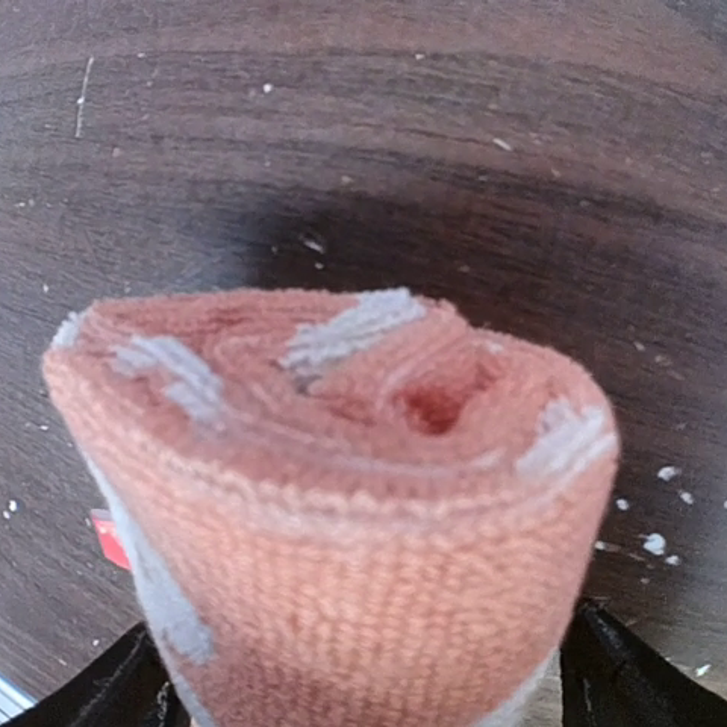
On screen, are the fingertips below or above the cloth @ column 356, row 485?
Below.
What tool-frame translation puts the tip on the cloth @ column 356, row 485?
Left: 0.2 centimetres, then up: 5.8 centimetres, then back: 2.5 centimetres.
